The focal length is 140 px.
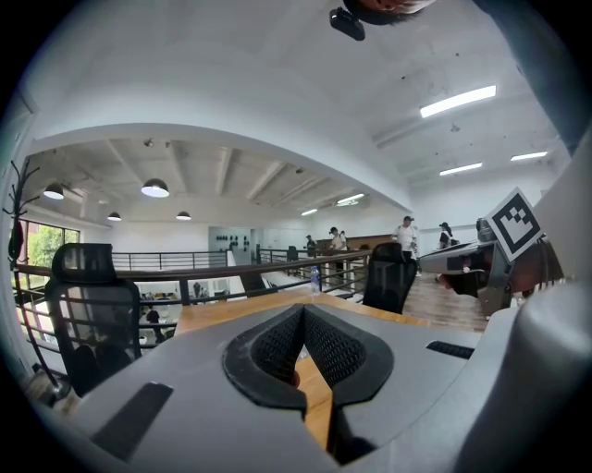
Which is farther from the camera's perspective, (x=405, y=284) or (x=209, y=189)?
(x=209, y=189)

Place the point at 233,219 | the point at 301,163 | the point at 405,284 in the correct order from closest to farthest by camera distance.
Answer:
the point at 405,284
the point at 301,163
the point at 233,219

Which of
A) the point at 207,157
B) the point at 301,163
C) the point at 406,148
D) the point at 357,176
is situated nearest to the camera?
the point at 301,163

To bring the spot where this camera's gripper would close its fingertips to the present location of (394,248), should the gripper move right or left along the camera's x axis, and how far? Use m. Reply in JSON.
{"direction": "right", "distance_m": 0.796}

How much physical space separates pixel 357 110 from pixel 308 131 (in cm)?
147.4

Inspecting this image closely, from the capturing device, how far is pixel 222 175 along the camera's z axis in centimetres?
408.7

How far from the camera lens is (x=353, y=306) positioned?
2.615 ft

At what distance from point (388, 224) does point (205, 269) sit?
5.570 metres

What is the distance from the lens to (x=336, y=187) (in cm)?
510.5

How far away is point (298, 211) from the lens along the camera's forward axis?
6460 millimetres

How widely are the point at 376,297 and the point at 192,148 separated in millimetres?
4791

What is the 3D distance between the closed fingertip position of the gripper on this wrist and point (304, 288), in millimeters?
1184

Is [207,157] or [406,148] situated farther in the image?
[207,157]

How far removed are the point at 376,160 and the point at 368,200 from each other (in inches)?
110.92

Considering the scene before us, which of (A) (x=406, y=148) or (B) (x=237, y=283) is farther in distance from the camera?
(B) (x=237, y=283)

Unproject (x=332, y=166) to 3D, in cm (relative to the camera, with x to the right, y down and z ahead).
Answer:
(44.8, -92.3, 173.0)

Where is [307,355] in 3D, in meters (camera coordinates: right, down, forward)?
(0.031, 0.427, 0.409)

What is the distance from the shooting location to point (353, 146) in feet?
7.064

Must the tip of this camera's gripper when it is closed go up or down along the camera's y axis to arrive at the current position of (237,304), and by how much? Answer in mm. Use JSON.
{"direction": "down", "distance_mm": 409}

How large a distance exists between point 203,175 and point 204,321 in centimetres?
520.3

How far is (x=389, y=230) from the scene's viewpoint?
4655mm

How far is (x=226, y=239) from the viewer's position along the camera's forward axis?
5.437 metres

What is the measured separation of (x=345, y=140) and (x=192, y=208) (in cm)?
558.8

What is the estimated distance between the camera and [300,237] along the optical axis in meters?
6.413

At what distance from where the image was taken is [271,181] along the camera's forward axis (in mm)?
4778

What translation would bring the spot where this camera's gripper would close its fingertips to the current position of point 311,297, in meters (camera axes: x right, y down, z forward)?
(0.083, 0.406, 0.871)

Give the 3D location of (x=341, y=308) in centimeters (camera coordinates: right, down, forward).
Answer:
(26.2, 44.3, 78.2)
